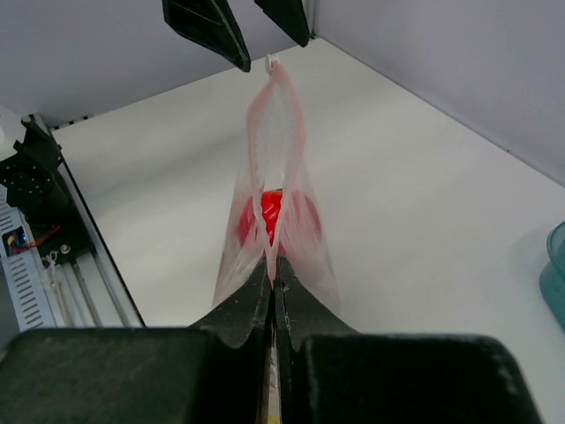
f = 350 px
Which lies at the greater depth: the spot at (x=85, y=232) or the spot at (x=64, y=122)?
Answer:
The spot at (x=64, y=122)
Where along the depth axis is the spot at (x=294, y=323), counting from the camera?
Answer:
0.08 m
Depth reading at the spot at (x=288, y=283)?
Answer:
0.11 m
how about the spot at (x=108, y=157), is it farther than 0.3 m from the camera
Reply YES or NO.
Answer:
YES
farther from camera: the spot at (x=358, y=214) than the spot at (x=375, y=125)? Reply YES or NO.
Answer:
NO
